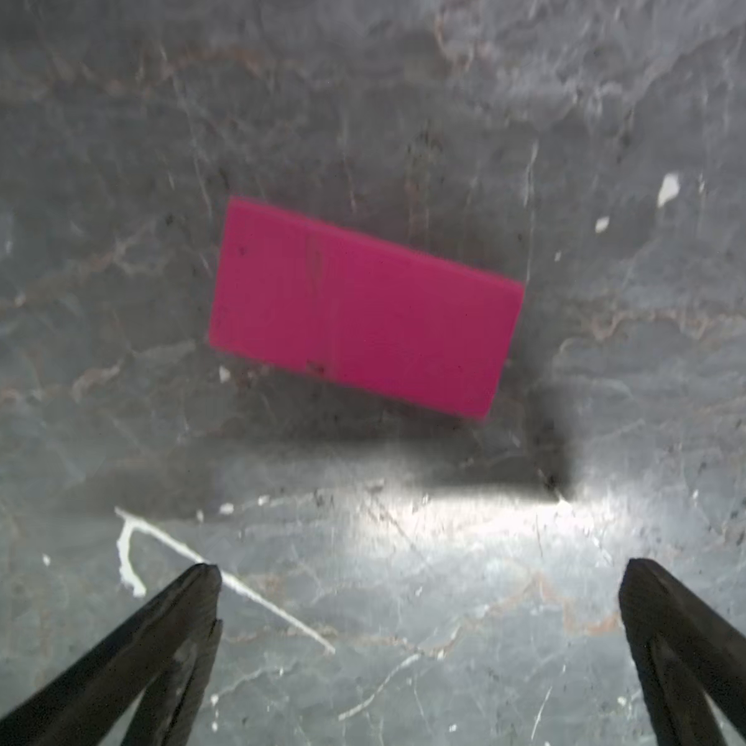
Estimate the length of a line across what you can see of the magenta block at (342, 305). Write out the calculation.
Actual span ≈ 6.6 cm
Edges: (218, 270), (507, 353)
Span in pixels = √((507 - 218)² + (353 - 270)²) = 301 px
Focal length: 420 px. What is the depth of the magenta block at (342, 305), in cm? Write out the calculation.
Depth = focal length × actual span / span in pixels = 420 × 6.6 / 301 = 9.2 cm
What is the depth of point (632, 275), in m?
0.096
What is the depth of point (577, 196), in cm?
9.2
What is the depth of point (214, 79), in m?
0.084
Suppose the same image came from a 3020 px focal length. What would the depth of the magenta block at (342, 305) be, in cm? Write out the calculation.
Depth = focal length × actual span / span in pixels = 3020 × 6.6 / 301 = 66.2 cm
